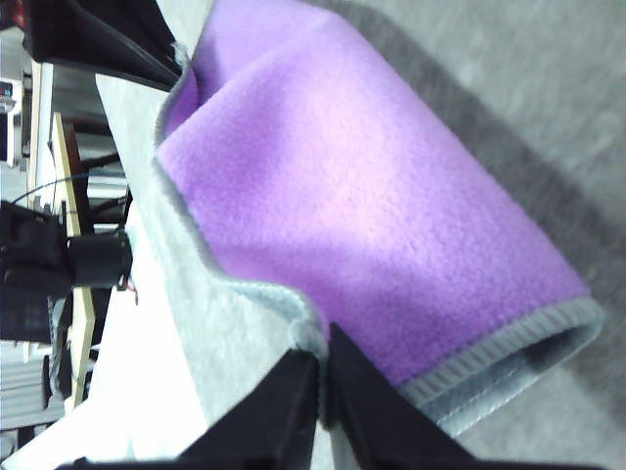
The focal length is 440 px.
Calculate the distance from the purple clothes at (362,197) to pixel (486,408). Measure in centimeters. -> 7.3 cm.
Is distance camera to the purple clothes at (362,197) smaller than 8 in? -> Yes.
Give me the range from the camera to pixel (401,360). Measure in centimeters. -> 11.9 cm.
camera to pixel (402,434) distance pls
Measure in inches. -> 2.9 in.
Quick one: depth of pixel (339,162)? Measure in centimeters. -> 15.8 cm.
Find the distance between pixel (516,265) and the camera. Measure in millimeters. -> 117 mm.
